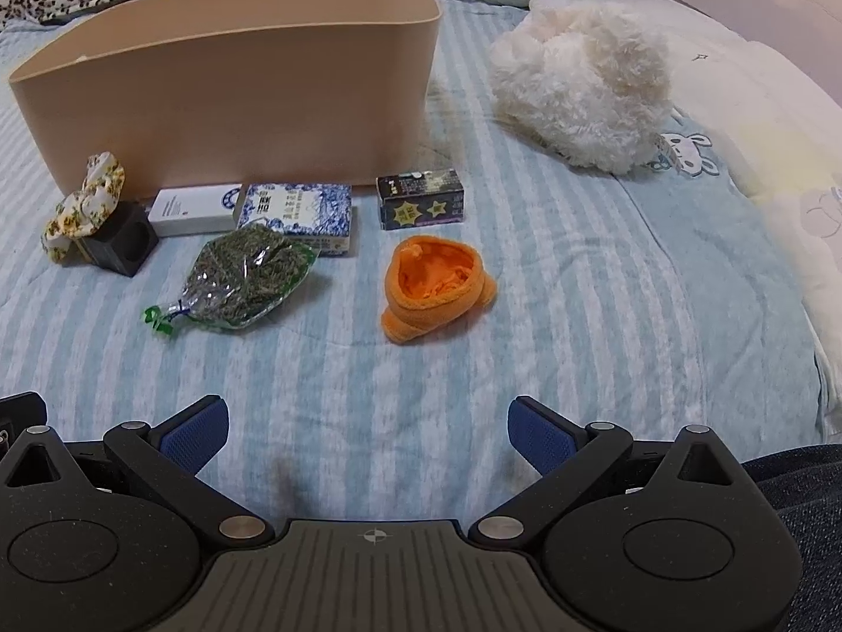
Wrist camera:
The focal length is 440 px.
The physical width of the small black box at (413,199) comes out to 3.2 centimetres.
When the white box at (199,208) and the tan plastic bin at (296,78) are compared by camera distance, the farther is the white box.
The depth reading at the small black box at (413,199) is 24.5 centimetres.
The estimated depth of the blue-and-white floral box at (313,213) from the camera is 23.5 centimetres.
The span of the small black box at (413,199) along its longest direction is 5.0 centimetres.
